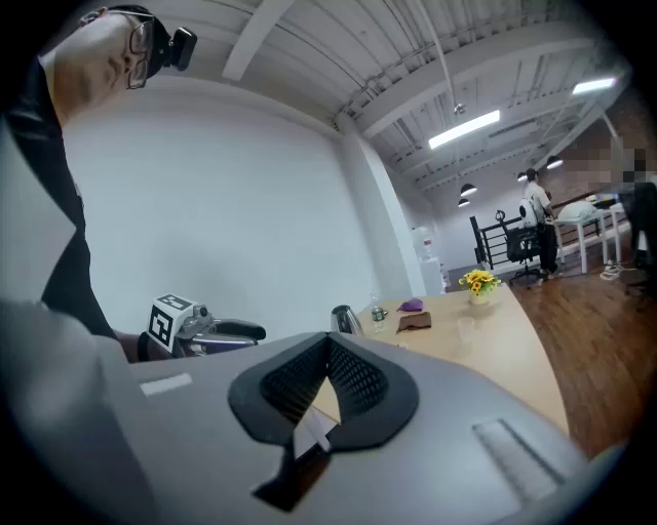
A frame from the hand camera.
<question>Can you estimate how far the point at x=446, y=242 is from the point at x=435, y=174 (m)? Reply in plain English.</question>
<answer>2.41m or so.</answer>
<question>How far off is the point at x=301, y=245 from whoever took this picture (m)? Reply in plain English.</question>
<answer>That's 0.98m.</answer>
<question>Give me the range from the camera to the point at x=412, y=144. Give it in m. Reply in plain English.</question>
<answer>Somewhere near 2.42m.</answer>
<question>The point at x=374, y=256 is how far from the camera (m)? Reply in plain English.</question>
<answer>About 1.54m.</answer>
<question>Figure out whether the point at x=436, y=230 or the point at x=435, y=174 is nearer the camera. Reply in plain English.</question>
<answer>The point at x=435, y=174 is closest.</answer>
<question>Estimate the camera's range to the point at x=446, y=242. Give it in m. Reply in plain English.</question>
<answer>Close to 4.85m.</answer>
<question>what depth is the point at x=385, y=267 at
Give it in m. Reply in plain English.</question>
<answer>1.52m or so.</answer>
